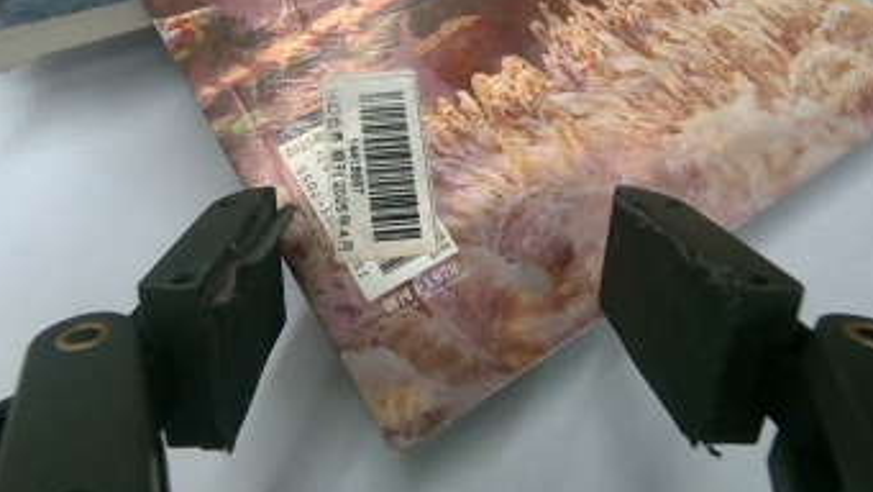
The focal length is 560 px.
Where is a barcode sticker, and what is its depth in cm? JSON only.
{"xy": [377, 155], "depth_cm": 10.4}
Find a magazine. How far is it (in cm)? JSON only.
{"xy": [679, 62], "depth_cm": 12.2}
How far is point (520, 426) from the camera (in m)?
0.111
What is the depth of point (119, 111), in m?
0.142
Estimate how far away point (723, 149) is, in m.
0.117
